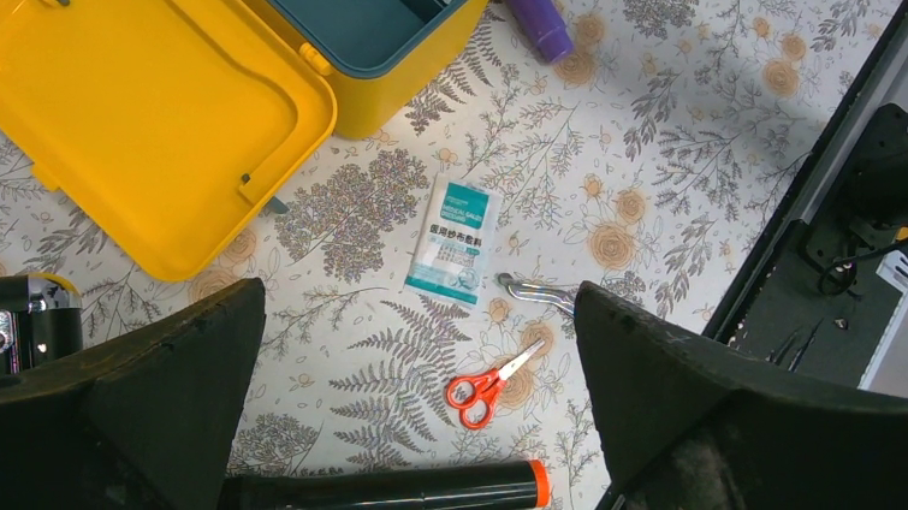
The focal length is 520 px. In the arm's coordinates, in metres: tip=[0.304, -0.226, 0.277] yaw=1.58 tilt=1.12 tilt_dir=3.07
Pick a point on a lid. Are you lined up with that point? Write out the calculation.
Lid: at (137, 89)
Where the gripper would land if lowered straight down: (367, 330)
Offset right in the picture ≈ -0.156 m
Offset up in the picture ≈ 0.148 m
Picture right, in the arm's axes = (cos(yaw), sin(yaw)) = (cos(1.58), sin(1.58)) = (-0.009, 1.000)
Picture up, in the arm's axes = (-sin(yaw), cos(yaw)) = (-1.000, -0.009)
Move = offset right × picture right + offset up × picture up = -0.156 × (-0.009, 1.000) + 0.148 × (-1.000, -0.009) = (-0.147, -0.157) m
New position = tip + move = (0.304, -0.226) + (-0.147, -0.157) = (0.157, -0.383) m
Distance to move = √((-0.147)² + (-0.157)²) = 0.215 m
Lined up (within 0.02 m)? 0.215 ≥ 0.02, so no
